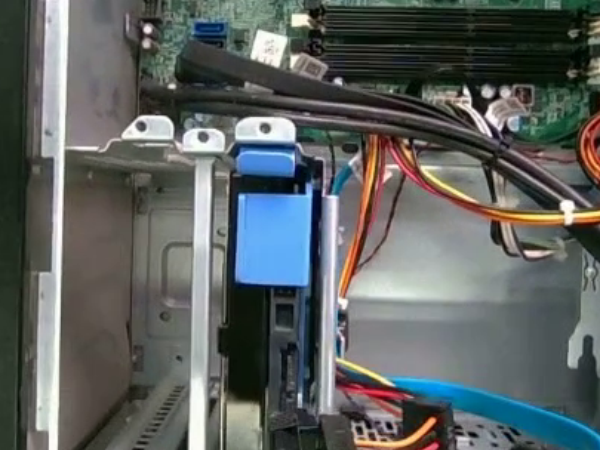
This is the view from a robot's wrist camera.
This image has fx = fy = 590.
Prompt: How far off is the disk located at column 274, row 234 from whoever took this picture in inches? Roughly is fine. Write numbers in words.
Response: Seven inches

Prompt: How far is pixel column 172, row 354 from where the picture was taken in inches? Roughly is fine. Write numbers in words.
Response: Thirteen inches

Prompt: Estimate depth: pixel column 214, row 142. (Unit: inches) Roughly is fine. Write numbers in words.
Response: Seven inches

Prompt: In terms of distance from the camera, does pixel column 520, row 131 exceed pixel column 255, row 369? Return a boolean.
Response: True

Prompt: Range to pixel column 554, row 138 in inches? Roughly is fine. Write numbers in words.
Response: Twelve inches

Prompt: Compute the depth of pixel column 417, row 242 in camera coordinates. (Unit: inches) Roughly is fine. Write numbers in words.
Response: Thirteen inches

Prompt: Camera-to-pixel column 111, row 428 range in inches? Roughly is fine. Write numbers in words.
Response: Ten inches

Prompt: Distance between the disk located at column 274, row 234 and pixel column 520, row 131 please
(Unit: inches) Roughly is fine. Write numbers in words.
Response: Seven inches

